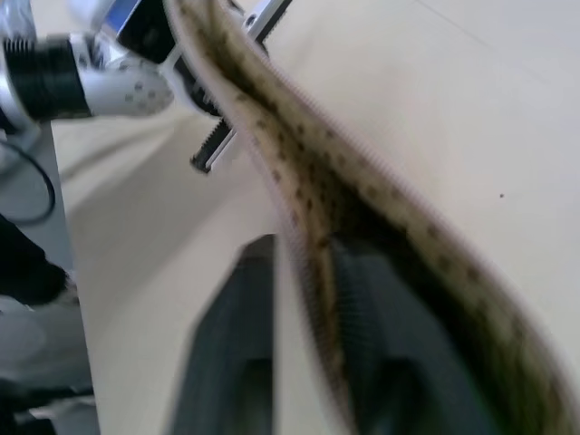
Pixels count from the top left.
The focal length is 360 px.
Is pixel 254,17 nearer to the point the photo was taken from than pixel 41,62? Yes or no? Yes
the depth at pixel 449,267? 3.0 inches
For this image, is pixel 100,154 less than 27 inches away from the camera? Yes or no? Yes
